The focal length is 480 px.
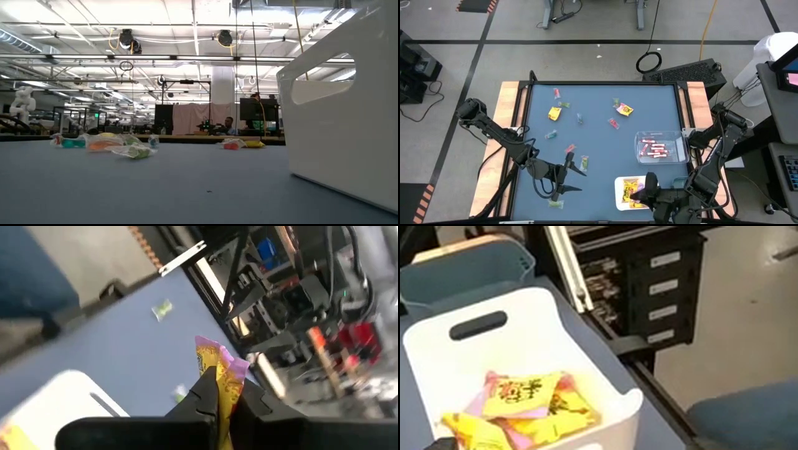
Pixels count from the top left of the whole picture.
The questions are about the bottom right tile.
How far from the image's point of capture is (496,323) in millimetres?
446

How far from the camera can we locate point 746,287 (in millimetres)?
2190

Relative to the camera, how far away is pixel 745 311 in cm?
203.4

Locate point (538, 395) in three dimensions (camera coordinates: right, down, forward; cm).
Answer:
(-5.3, 5.0, 41.1)

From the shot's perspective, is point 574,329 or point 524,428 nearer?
point 524,428

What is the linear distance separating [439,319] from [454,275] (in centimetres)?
16.7

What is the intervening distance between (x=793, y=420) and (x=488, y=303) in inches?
16.96

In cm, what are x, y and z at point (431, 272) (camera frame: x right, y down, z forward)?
(-19.9, -7.8, 56.1)

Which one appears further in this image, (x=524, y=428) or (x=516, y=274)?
(x=516, y=274)

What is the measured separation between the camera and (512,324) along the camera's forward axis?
451 mm

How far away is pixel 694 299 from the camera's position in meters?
0.757

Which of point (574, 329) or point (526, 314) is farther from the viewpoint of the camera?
point (574, 329)

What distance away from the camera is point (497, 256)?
59.3 cm

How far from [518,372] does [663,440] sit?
0.154 m

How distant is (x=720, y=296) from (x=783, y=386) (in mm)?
1485

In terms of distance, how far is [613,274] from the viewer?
0.697m

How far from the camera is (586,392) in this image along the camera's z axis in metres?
0.406
